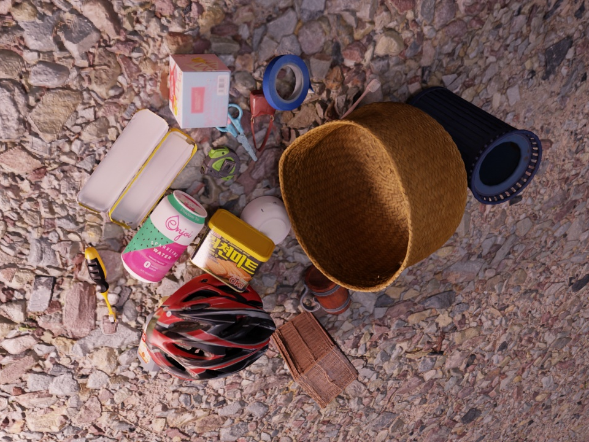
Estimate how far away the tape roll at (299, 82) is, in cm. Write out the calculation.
Opposite edges: (286, 54), (286, 111)
Actual size across the line of sight ≈ 9.8 cm
Size in pixels = 111 - 54 = 57 px
Focal length ≈ 560 px
Depth = focal length × actual size / size in pixels = 560 × 9.8 / 57 = 96.3 cm
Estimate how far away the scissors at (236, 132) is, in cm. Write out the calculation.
Opposite edges: (216, 126), (256, 161)
Actual size across the line of sight ≈ 9.4 cm
Size in pixels = √((256 - 216)² + (161 - 126)²) = 53 px
Depth = focal length × actual size / size in pixels = 560 × 9.4 / 53 = 99.3 cm
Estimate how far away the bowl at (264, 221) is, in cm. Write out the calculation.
Opposite edges: (249, 201), (289, 232)
Actual size across the line of sight ≈ 10.0 cm
Size in pixels = √((289 - 249)² + (232 - 201)²) = 51 px
Depth = focal length × actual size / size in pixels = 560 × 10.0 / 51 = 109.8 cm
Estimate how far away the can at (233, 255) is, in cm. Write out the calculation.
Opposite edges: (207, 222), (267, 260)
Actual size across the line of sight ≈ 13.7 cm
Size in pixels = √((267 - 207)² + (260 - 222)²) = 71 px
Depth = focal length × actual size / size in pixels = 560 × 13.7 / 71 = 108.1 cm
